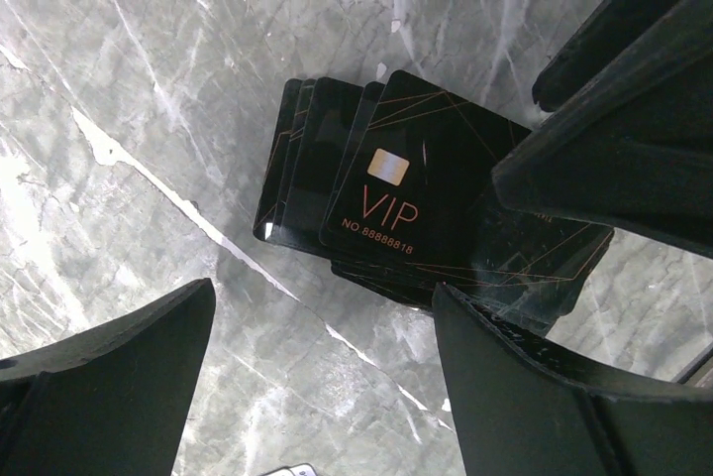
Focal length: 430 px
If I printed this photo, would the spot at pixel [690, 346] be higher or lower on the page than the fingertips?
Lower

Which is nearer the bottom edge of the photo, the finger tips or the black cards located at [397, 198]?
The finger tips

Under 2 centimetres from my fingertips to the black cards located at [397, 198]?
No

